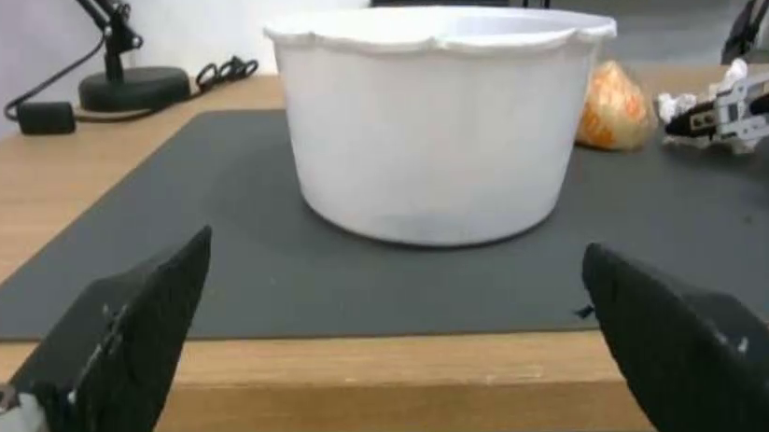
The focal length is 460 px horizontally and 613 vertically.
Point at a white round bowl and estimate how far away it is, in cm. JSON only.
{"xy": [434, 121], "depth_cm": 22.3}
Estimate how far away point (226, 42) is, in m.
0.789
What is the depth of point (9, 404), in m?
0.069
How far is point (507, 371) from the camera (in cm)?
18.8
